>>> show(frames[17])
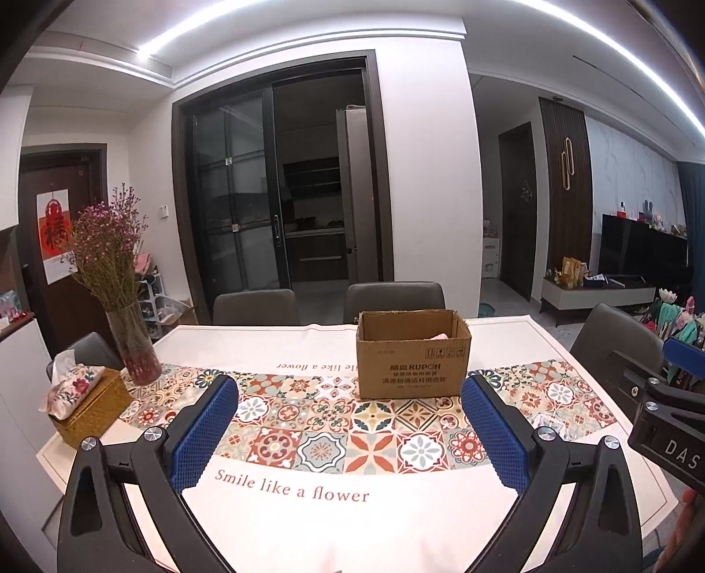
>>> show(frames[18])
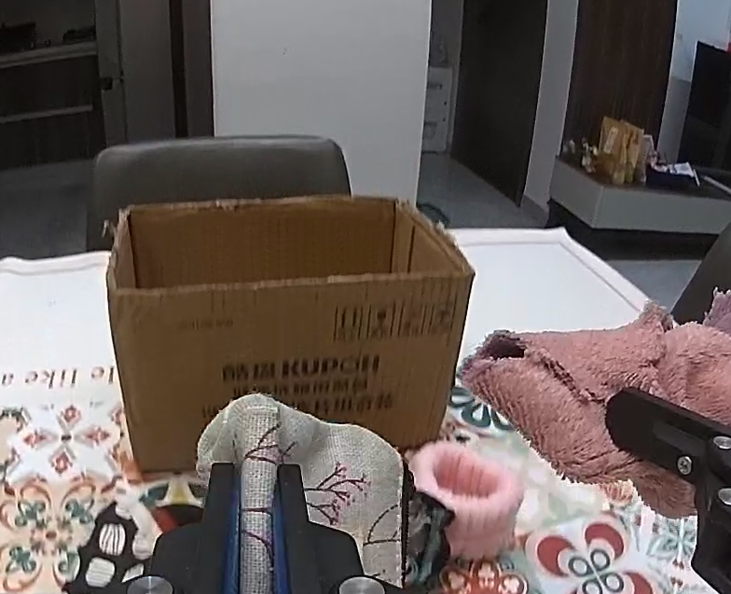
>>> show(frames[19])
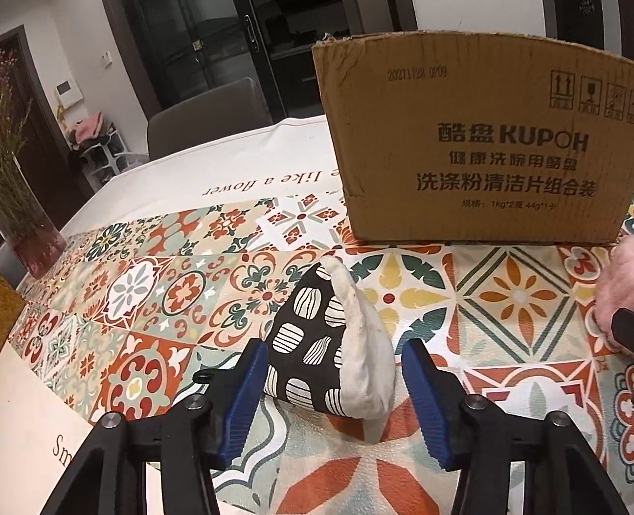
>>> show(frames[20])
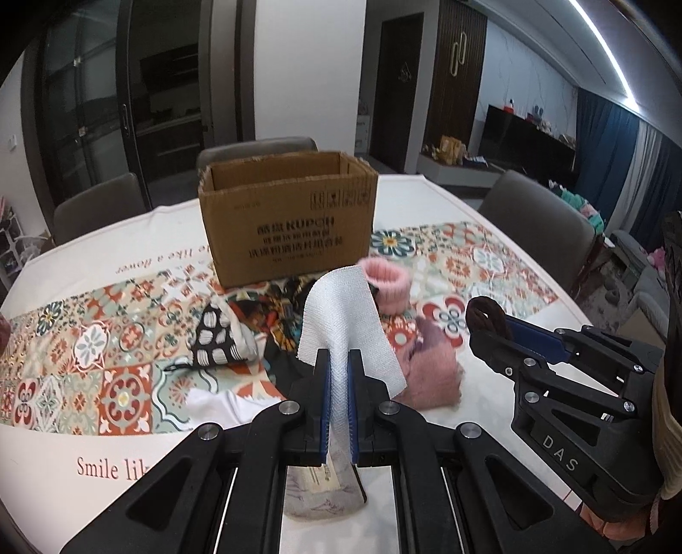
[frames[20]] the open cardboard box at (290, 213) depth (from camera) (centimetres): 32
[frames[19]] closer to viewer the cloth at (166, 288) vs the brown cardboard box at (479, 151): brown cardboard box
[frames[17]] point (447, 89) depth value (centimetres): 122
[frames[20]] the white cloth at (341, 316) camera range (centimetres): 13
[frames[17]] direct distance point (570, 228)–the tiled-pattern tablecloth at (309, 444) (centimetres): 302
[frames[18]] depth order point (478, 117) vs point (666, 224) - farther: point (478, 117)
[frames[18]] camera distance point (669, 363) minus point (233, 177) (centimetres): -61
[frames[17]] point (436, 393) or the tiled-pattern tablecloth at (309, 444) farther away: point (436, 393)
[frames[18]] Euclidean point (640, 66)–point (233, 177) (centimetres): 258
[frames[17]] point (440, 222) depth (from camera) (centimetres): 155
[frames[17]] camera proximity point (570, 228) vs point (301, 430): point (301, 430)
